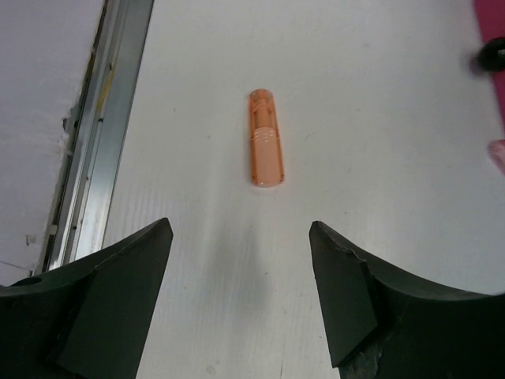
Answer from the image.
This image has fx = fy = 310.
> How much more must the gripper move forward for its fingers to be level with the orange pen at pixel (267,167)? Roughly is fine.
10 centimetres.
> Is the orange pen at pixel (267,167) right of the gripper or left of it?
Right.
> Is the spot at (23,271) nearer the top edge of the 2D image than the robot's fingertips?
No.
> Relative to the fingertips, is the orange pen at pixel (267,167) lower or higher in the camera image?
Higher.
